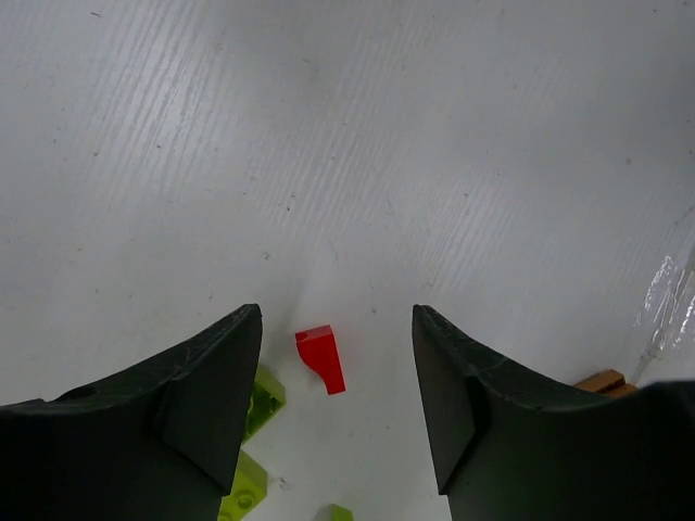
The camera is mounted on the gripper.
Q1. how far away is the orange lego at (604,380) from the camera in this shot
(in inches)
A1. ~9.7 in

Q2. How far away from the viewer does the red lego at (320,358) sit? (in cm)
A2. ~21.3 cm

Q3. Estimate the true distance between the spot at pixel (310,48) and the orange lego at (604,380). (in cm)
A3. ~24.4 cm

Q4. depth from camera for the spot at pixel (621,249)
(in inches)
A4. ~9.7 in

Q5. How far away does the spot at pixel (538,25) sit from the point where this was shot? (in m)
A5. ~0.217 m

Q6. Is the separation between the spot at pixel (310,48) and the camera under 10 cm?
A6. No

